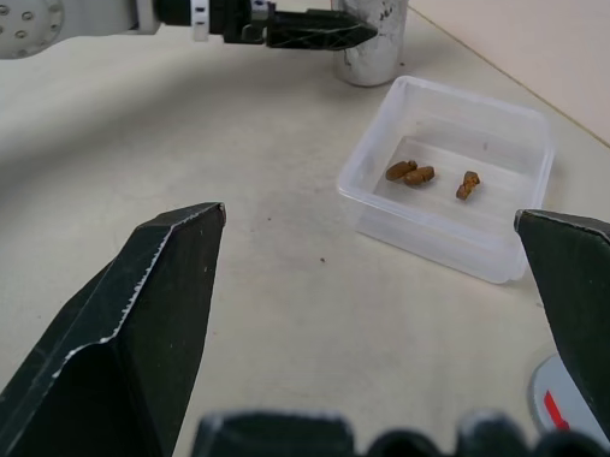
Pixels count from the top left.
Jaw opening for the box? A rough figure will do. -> 115 mm
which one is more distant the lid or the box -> the box
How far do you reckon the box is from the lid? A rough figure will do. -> 138 mm
